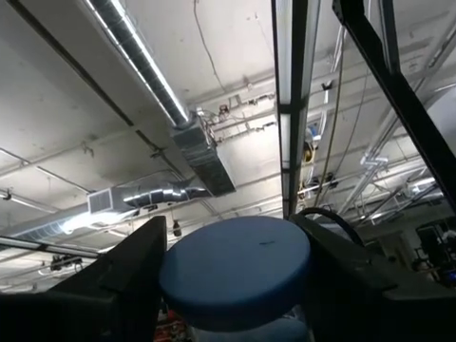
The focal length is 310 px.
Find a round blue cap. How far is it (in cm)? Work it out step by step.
Position in the image: (231, 276)
Edges: (160, 274), (304, 274)
Apparent size = 304 - 160 = 144 px
Actual size: about 3.8 cm
Distance from the camera = focal length * actual size / apparent size = 310 * 3.8 / 144 = 8.2 cm
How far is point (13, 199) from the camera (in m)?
3.36
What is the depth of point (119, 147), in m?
3.09
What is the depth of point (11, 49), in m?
1.87
